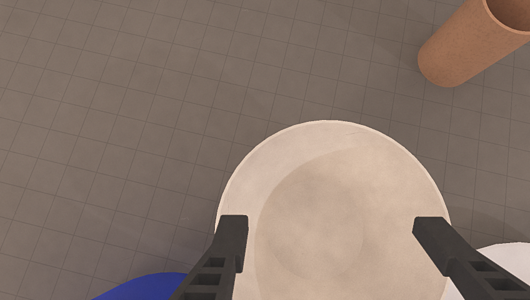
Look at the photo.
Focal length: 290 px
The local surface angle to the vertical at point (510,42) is 0°.
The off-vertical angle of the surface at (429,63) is 0°.
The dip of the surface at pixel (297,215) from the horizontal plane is 0°.
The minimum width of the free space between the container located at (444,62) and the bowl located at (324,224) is 9.9 cm.
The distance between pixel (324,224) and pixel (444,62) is 16.5 cm.
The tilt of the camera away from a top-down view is 12°.
